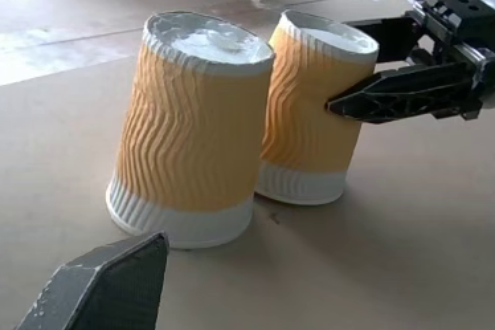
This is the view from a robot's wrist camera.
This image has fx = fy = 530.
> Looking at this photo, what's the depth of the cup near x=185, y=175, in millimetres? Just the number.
215
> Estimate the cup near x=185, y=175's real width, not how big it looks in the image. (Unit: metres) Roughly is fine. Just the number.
0.06
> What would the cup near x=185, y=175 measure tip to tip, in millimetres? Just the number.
97
